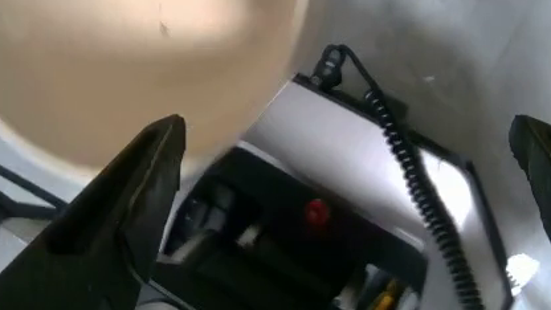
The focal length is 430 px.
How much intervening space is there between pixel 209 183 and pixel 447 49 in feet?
1.264

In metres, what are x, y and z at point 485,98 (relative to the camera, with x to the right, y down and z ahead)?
(0.308, -0.082, 0.605)

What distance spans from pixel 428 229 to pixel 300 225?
0.148m

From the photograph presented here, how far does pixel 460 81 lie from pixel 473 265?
0.295 meters

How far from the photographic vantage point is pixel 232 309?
52.1 centimetres

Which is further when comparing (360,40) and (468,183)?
(360,40)

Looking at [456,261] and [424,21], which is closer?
[456,261]

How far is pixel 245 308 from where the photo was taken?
525mm

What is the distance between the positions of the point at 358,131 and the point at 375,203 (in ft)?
0.263

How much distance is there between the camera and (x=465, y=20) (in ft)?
1.922

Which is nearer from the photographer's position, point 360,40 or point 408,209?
point 408,209

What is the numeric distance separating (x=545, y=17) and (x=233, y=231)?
19.65 inches

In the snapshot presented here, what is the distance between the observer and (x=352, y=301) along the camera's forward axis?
1.696ft

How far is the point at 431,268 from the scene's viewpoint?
1.467 feet

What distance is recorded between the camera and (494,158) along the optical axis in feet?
2.041

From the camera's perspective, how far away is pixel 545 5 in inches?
21.22

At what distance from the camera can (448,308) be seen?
1.481ft

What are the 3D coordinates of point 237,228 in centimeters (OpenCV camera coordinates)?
(-4.4, 9.0, 54.8)

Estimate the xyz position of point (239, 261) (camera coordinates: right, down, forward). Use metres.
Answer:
(-0.043, 0.131, 0.546)

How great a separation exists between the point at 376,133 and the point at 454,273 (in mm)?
163

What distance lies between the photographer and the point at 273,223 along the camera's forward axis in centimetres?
52.5
